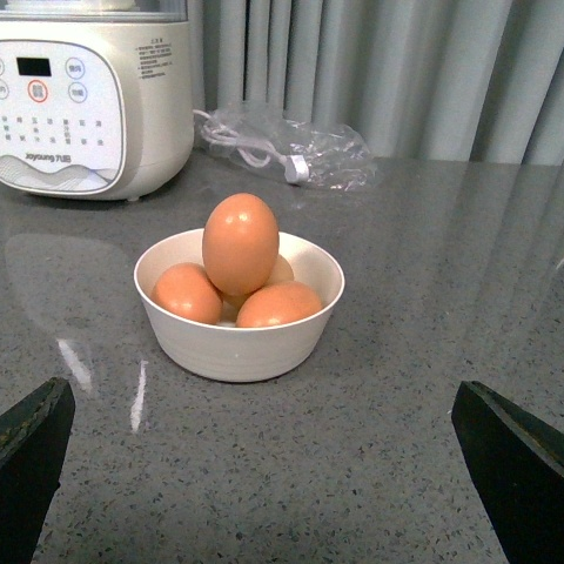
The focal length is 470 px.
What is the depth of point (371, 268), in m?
0.371
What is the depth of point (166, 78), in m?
0.427
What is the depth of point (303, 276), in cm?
29.5
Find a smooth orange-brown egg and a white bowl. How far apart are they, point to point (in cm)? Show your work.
Smooth orange-brown egg: at (284, 302), depth ≈ 24.7 cm
White bowl: at (214, 351), depth ≈ 23.3 cm
Difference across the image ≈ 4.4 cm
Depth difference = 24.7 - 23.3 = 1.4 cm
Distance = sqrt(difference across the image^2 + depth difference^2) = sqrt(4.4^2 + 1.4^2) = 4.6 cm
